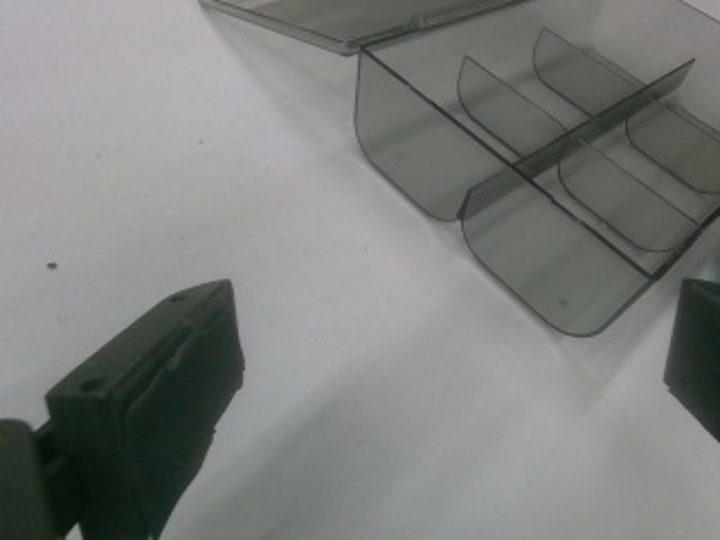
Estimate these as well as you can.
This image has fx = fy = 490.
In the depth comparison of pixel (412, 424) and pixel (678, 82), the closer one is pixel (412, 424).
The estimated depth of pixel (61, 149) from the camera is 184 mm.
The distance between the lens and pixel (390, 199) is 188 mm.
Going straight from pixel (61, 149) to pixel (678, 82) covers 286 mm.
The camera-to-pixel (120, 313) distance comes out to 149 mm.
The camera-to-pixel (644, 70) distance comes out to 259 mm.
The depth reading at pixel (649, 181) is 214 mm.
